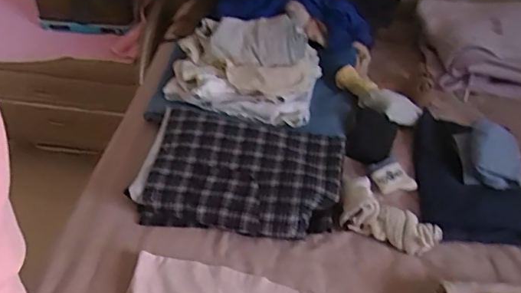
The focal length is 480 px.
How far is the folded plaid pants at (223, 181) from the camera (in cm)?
75.4
